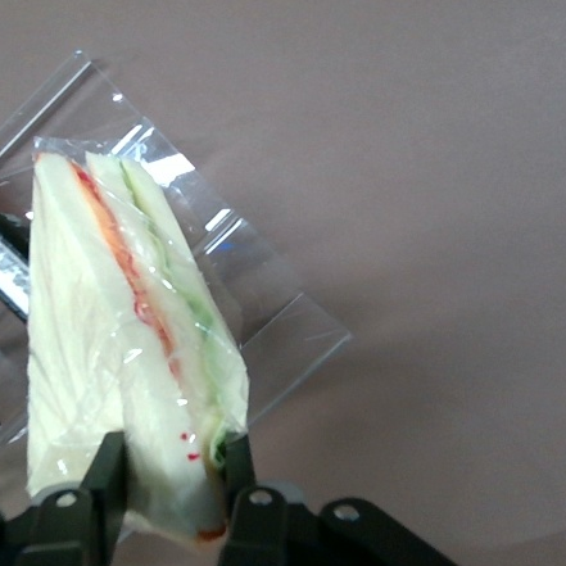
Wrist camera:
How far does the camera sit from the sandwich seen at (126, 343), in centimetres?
roughly 14.1 centimetres
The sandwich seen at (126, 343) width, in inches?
roughly 2.7 inches
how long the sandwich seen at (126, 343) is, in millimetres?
roughly 119 millimetres
